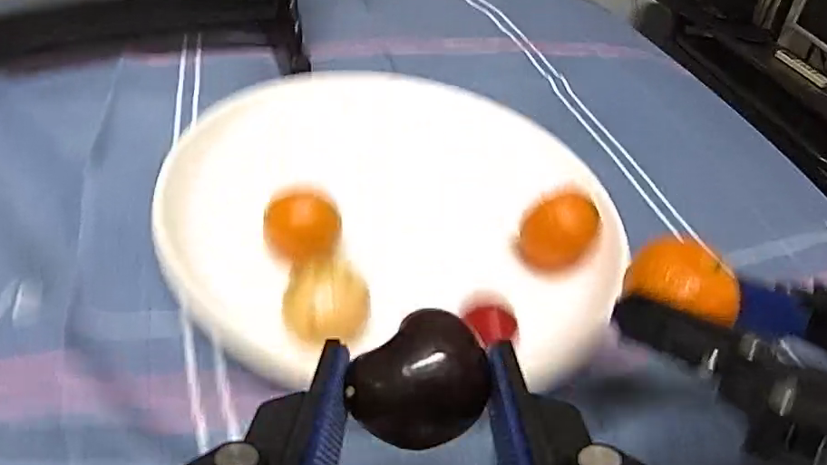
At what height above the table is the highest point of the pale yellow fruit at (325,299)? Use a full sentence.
The top of the pale yellow fruit at (325,299) is 0.038 m above the table.

